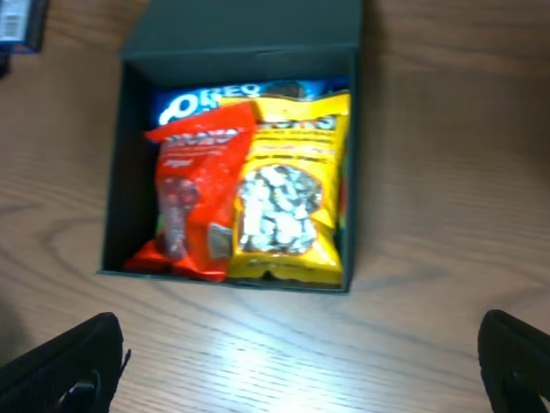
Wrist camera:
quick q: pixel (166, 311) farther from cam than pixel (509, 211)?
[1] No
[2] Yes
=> [2] Yes
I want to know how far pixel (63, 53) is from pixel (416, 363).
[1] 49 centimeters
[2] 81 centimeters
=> [1] 49 centimeters
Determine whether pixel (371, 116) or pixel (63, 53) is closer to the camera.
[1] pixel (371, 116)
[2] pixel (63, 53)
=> [1] pixel (371, 116)
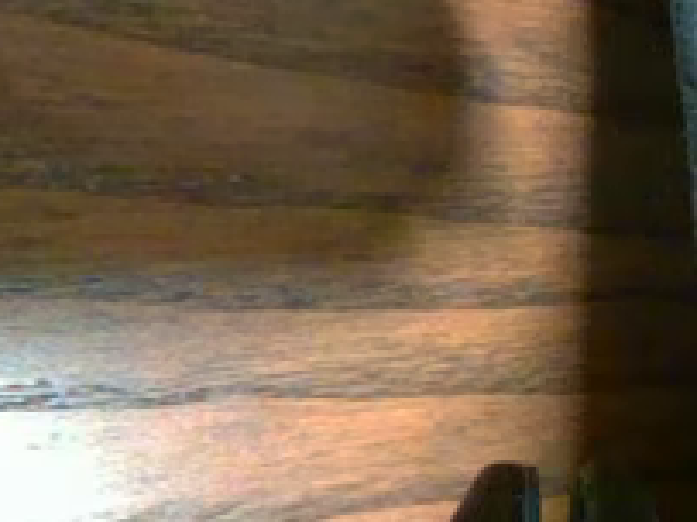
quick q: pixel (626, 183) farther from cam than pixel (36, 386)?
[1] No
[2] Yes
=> [2] Yes
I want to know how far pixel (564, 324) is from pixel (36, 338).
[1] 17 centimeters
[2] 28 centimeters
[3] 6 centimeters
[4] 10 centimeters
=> [3] 6 centimeters
